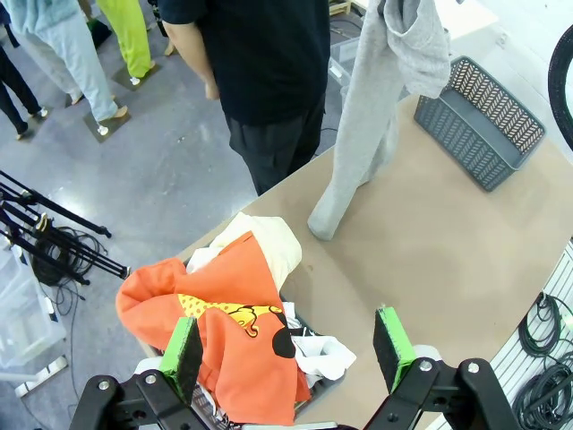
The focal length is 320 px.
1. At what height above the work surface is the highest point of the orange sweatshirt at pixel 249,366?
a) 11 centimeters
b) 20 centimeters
b
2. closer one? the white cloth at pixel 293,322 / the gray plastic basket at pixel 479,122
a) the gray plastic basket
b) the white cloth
b
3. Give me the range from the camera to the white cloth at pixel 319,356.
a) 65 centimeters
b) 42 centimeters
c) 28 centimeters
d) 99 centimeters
b
